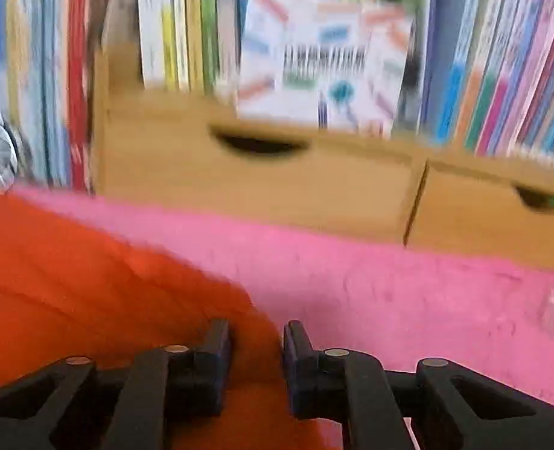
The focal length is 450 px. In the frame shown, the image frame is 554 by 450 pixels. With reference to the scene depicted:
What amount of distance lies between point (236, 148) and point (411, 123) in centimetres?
13.8

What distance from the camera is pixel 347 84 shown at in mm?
298

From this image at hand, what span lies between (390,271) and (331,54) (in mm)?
158

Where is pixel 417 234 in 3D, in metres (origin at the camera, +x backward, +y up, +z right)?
(-0.341, -0.008, 0.110)

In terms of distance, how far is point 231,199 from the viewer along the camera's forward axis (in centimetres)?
33.3

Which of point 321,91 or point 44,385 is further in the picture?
point 321,91

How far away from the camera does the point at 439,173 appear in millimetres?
319

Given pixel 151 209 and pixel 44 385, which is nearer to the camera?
pixel 44 385

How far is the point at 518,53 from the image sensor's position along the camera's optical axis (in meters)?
0.298

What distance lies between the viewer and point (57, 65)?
12.87 inches

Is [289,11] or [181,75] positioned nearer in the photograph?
[289,11]

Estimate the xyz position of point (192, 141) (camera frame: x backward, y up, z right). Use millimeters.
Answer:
(-315, 60, -60)

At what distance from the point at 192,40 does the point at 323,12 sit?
125 mm

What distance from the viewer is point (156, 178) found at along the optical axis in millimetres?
328

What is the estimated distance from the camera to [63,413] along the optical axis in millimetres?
65

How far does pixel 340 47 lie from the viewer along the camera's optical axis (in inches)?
11.25

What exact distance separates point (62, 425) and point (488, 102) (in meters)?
0.347
